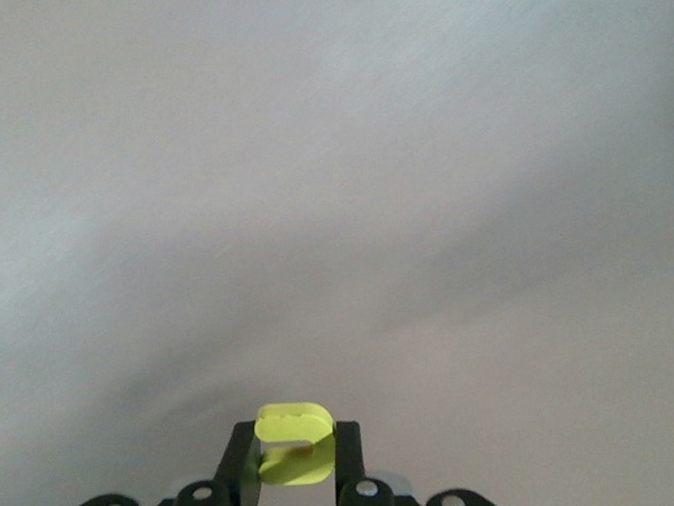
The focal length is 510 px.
distance camera the small yellow foam letter at pixel <296, 444>
Reply in plain English.
Answer:
The small yellow foam letter at pixel <296, 444> has a depth from the camera of 156 millimeters.
Give me the range from the camera to the spot at <357, 41>. Reply in plain English.
Answer:
In camera coordinates, the spot at <357, 41> has a depth of 224 millimeters.
The spot at <615, 244> is how far from the camera? Reply in plain English.
Answer:
The distance from the camera to the spot at <615, 244> comes out to 248 millimeters.
Camera-to-spot at <519, 43> range? Reply in plain English.
Answer:
The camera is separated from the spot at <519, 43> by 228 millimeters.
Seen from the camera, which is farther off, the spot at <357, 479> or the spot at <20, 266>? Reply in plain English.
Answer:
Of the spot at <357, 479> and the spot at <20, 266>, the camera is farther from the spot at <20, 266>.
